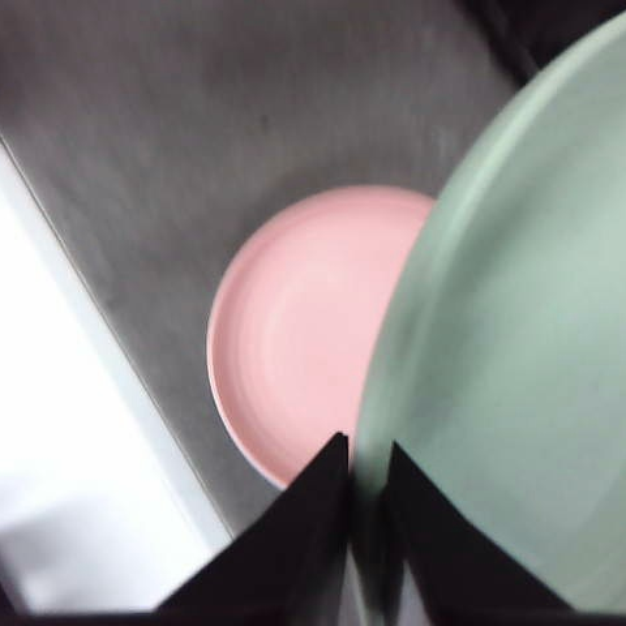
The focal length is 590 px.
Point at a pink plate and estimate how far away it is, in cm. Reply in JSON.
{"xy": [303, 294], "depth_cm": 37.7}
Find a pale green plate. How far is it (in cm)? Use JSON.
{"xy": [566, 372], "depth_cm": 15.3}
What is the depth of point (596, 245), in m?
0.147
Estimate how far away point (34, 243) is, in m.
0.372
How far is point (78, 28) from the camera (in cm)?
39.4
